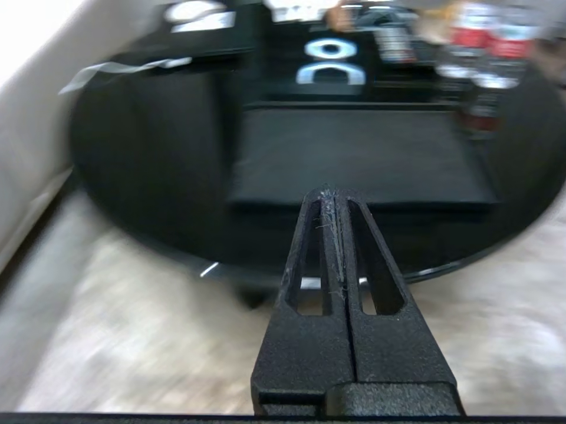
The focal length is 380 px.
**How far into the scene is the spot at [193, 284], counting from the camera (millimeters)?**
roughly 903 millimeters

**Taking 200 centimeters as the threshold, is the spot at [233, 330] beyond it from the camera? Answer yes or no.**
no

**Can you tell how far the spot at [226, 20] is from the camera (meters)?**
roughly 0.916 meters

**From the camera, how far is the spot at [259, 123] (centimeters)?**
roughly 64.4 centimeters

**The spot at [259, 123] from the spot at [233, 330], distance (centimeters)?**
roughly 44.5 centimeters

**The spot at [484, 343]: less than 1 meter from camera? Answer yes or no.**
yes

